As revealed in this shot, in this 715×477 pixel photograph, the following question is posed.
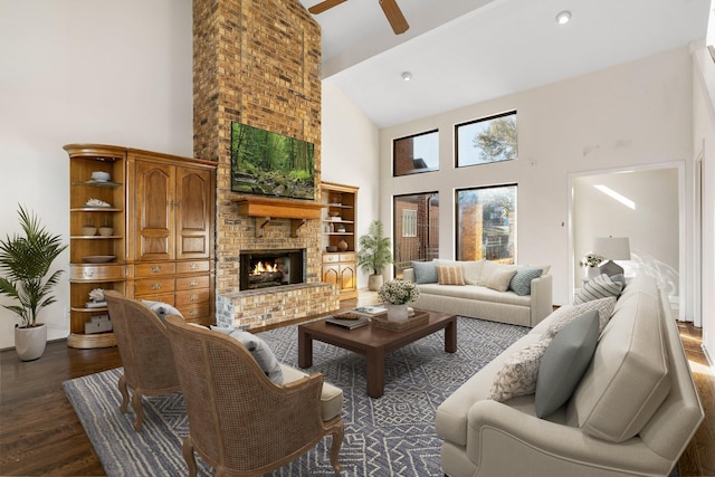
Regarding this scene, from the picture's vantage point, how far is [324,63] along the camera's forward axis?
6602 millimetres

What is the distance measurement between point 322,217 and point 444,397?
16.0ft

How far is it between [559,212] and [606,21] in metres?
2.71

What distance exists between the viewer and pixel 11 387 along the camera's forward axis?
9.38ft

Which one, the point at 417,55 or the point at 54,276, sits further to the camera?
the point at 417,55

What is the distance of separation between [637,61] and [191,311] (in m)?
7.25

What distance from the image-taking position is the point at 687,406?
1.09 metres

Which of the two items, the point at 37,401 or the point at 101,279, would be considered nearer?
the point at 37,401

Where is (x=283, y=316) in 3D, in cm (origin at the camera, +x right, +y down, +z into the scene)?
(-109, 115, 507)

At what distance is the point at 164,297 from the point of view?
14.3 feet

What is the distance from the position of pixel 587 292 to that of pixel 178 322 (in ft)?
10.3

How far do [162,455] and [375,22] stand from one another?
5.99m

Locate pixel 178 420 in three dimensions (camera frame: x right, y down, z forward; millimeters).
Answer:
(-1210, 1229, 2332)

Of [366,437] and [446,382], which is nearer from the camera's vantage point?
[366,437]

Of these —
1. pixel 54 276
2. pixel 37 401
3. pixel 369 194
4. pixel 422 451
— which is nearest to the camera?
pixel 422 451

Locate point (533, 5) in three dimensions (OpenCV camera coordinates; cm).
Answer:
(231, -306, 453)

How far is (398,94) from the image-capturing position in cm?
709

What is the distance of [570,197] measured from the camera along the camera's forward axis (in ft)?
18.5

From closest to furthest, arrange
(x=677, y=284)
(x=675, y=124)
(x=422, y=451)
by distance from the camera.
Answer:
(x=422, y=451)
(x=675, y=124)
(x=677, y=284)

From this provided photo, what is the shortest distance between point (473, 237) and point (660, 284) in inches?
126

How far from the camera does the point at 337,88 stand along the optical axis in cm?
747

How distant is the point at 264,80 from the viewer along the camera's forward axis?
529 centimetres

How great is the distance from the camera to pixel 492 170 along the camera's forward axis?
657 centimetres
